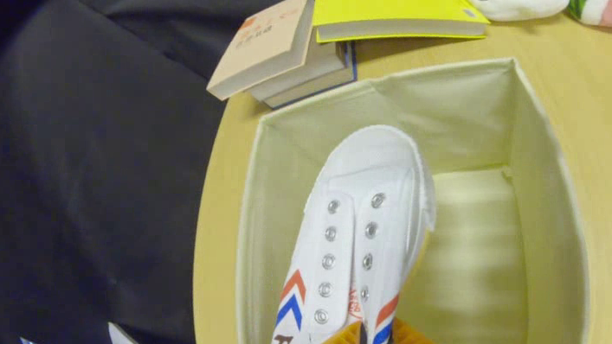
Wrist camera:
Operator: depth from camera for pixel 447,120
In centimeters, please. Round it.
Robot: 19 cm
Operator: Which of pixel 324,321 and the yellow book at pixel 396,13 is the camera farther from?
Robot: the yellow book at pixel 396,13
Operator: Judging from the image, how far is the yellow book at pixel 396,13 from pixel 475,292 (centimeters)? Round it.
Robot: 42 cm
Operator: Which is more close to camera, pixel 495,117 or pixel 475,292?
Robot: pixel 495,117
